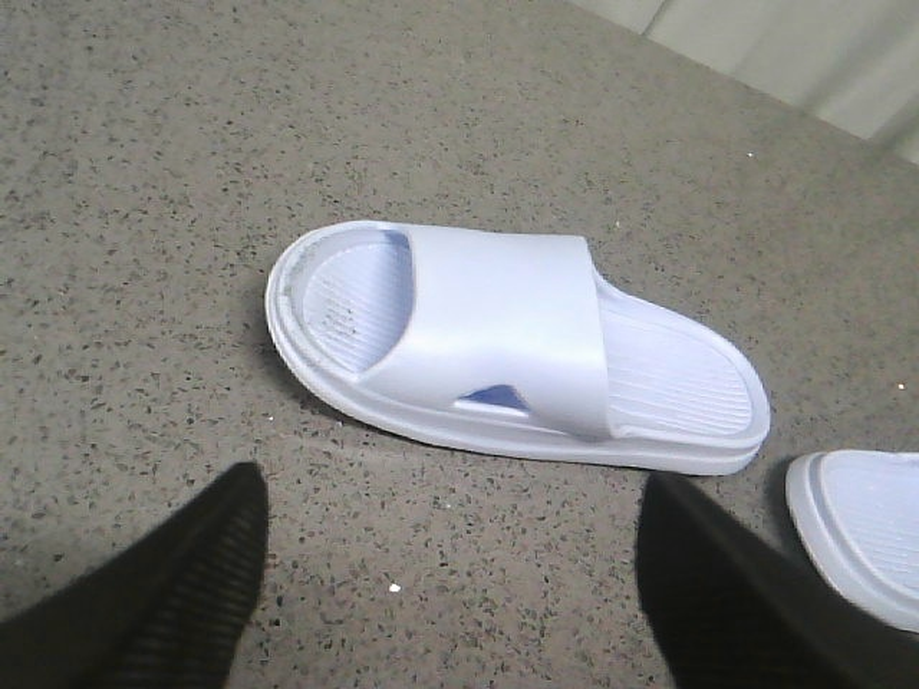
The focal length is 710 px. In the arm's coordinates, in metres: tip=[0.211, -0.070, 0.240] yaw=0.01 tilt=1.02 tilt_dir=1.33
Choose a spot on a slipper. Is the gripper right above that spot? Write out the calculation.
Slipper: pixel (490, 343)
Where the gripper would land: (271, 655)
Offset right in the image ~ 0.052 m
Offset up in the image ~ 0.101 m
Image right, in the arm's axes = (cos(yaw), sin(yaw)) = (cos(0.01), sin(0.01)) = (1.000, 0.010)
Image up, in the arm's axes = (-sin(yaw), cos(yaw)) = (-0.010, 1.000)
Move = offset right * image right + offset up * image up = 0.052 * (1.000, 0.010) + 0.101 * (-0.010, 1.000) = (0.051, 0.102) m
Goal = tip + move = (0.211, -0.070) + (0.051, 0.102) = (0.262, 0.032) m
Length of the move = sqrt(0.051**2 + 0.102**2) = 0.114 m
Lined up (within 0.02 m)? 0.114 >= 0.02, so no
